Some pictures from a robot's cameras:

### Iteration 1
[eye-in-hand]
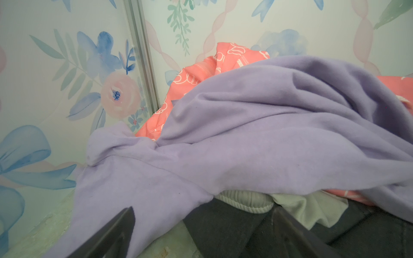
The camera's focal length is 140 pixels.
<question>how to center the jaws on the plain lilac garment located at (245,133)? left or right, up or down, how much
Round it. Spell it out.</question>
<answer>Right four centimetres / up two centimetres.</answer>
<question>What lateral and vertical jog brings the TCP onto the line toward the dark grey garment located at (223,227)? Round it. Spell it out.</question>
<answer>Right two centimetres / down six centimetres.</answer>

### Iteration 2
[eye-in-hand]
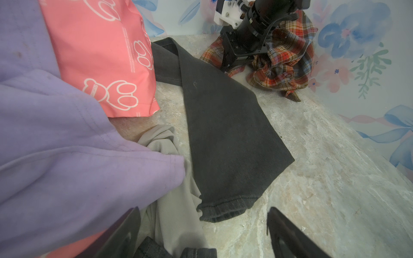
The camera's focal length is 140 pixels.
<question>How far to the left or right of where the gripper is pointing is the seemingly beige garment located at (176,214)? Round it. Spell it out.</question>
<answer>Left three centimetres.</answer>
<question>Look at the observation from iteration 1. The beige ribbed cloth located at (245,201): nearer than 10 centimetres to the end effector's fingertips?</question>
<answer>Yes.</answer>
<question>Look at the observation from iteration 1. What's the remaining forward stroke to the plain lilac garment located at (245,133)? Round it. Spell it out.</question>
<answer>Seven centimetres.</answer>
